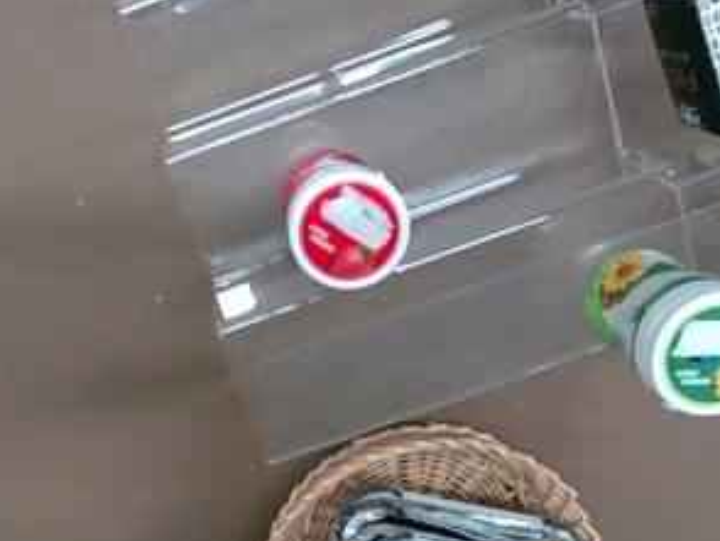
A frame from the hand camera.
<question>Has the point at (326, 478) got more than 40 centimetres of space between it and the camera?
A) Yes
B) No</question>
<answer>A</answer>
<question>Has the point at (437, 365) got more than 20 centimetres of space between it and the camera?
A) Yes
B) No</question>
<answer>A</answer>
<question>Has the point at (3, 175) got more than 100 centimetres of space between it and the camera?
A) No
B) Yes</question>
<answer>A</answer>
<question>Has the point at (586, 67) got more than 30 centimetres of space between it and the camera?
A) Yes
B) No</question>
<answer>A</answer>
<question>Has the point at (388, 282) got more than 30 centimetres of space between it and the camera?
A) Yes
B) No</question>
<answer>A</answer>
<question>Has the point at (165, 243) got more than 100 centimetres of space between it and the camera?
A) No
B) Yes</question>
<answer>A</answer>
